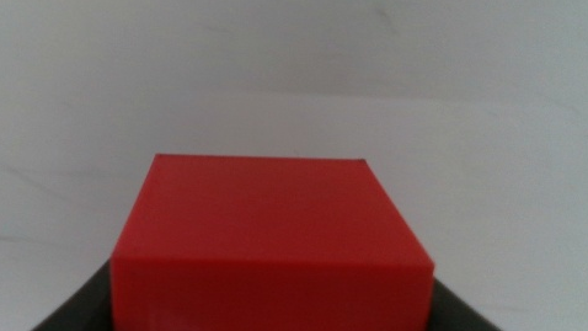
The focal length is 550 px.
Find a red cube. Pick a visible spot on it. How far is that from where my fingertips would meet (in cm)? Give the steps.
Where the fingertips would meet: pixel (255, 303), depth: about 11.9 cm
Red cube: pixel (273, 266), depth: about 8.1 cm
Forward = object depth - fingertip depth = 8.1 - 11.9 = -3.8 cm
Right of the fingertips: about 0.0 cm
Down from the fingertips: about -1.6 cm
Distance = sqrt(forward^2 + right^2 + down^2) = sqrt((-3.8)^2 + 0.0^2 + (-1.6)^2) = 4.1 cm
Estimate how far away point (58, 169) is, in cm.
19.8
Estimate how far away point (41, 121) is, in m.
0.195
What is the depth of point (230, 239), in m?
0.087
